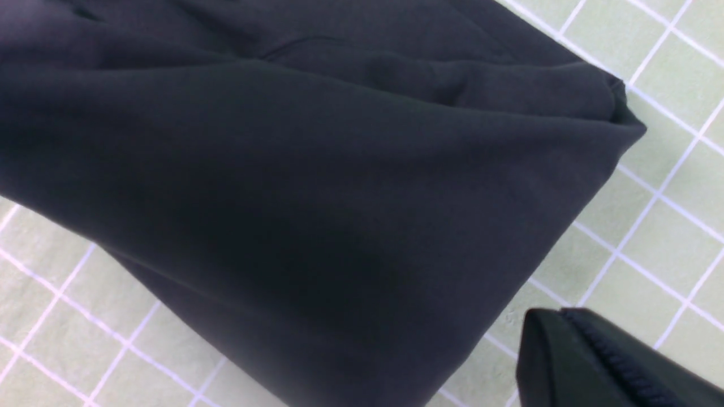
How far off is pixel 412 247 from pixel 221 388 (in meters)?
0.132

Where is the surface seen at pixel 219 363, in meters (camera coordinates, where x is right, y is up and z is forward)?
(-0.085, -0.083, 0.285)

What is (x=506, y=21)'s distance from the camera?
276mm

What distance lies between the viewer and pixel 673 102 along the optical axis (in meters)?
0.279

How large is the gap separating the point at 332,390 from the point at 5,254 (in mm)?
198

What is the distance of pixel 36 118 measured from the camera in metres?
0.270

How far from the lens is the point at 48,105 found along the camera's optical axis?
0.269m

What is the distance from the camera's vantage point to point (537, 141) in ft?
0.871

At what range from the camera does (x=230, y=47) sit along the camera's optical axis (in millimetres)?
281

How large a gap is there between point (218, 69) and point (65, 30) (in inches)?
3.33

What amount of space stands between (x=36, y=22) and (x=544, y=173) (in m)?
0.282

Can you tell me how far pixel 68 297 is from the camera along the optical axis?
0.288 m

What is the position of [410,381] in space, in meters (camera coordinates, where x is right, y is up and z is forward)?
(0.020, -0.089, 0.272)

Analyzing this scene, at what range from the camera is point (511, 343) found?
0.282m

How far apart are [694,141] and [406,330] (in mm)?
187

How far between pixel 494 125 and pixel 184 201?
6.51 inches

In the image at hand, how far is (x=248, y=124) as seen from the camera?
0.265 meters

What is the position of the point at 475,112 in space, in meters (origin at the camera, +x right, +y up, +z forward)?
(0.053, 0.052, 0.265)
